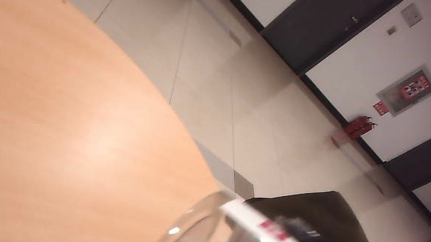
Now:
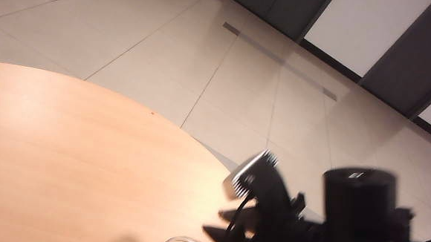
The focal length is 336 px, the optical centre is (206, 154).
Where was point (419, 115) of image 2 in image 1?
[306, 73]
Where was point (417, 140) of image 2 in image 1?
[301, 96]
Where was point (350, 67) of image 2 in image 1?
[255, 15]
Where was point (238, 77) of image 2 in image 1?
out of view
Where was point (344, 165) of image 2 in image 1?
[242, 112]
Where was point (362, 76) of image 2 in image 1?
[264, 26]
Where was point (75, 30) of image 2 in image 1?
out of view
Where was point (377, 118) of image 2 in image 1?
[272, 70]
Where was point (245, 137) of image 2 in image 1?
[152, 69]
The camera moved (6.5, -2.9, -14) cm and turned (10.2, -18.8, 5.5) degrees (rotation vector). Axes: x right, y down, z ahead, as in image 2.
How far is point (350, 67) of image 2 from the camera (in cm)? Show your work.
Match in image 1: (255, 15)
Lens distortion: small
Corrected for the turn = (255, 15) rotated by (-10.2, 18.8, -5.5) degrees = (359, 62)
Shift in x = 359 - 350 = 9 px, too small to triangulate
Depth: about 400.5 cm
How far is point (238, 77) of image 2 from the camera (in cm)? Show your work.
Match in image 1: out of view, so can't triangulate
Depth: about 282.4 cm
